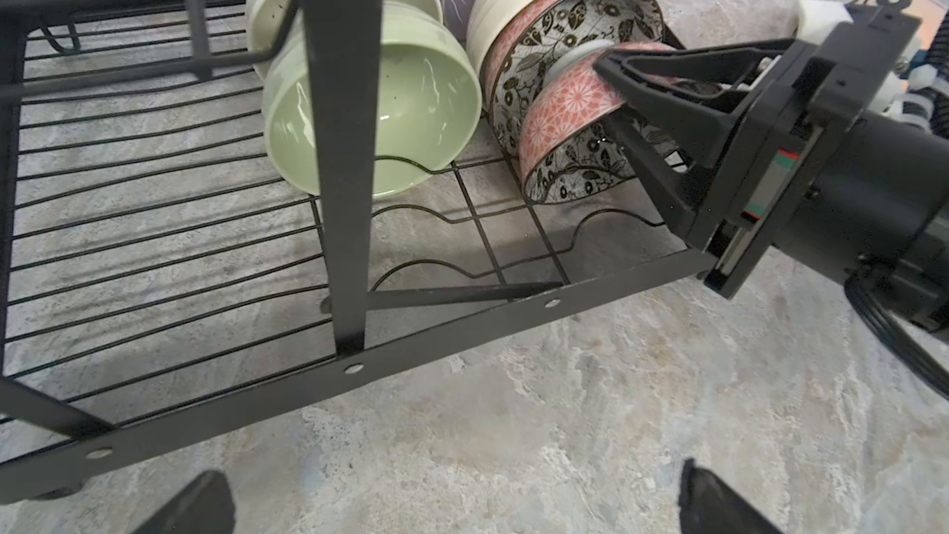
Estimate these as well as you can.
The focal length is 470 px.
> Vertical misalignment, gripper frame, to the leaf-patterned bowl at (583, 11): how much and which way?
Up: 2.5 in
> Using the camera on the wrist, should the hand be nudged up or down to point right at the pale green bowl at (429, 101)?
Up
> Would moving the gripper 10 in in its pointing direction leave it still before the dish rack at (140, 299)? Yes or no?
No
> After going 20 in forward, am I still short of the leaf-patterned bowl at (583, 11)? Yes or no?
No
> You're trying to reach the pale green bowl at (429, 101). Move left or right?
Left
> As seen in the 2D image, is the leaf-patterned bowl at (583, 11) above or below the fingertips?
Above
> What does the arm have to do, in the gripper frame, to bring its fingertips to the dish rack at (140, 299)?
Left: 6.8 in, down: 2.4 in, forward: 5.8 in
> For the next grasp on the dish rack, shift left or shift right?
Left
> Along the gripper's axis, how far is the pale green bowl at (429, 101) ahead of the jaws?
Roughly 8.4 in
